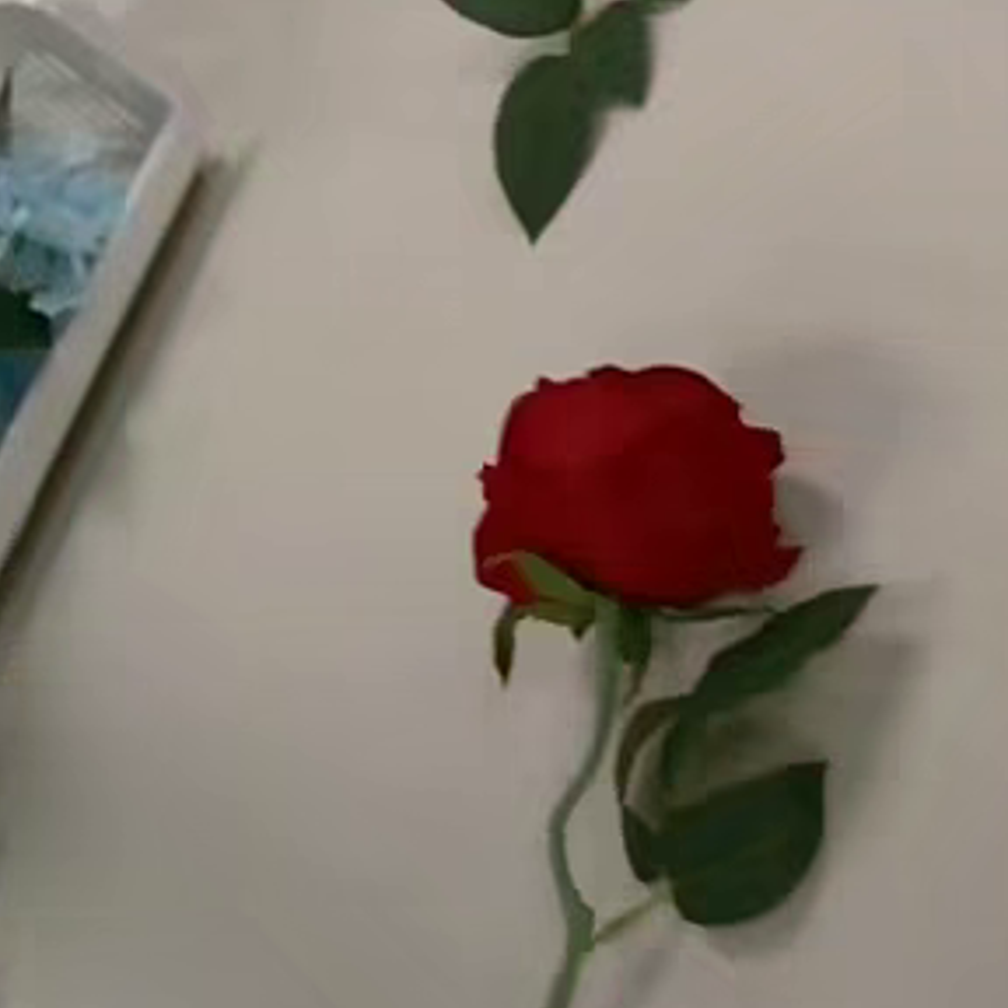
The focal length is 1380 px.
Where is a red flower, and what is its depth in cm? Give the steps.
Pixel: (652, 488)
Edge pixels: (484, 488), (771, 488)
Apparent size = 771 - 484 = 287 px
Real size: about 7.5 cm
Depth = focal length * real size / apparent size = 1380 * 7.5 / 287 = 36.1 cm
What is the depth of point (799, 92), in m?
0.456
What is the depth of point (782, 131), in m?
0.454
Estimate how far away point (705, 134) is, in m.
0.479
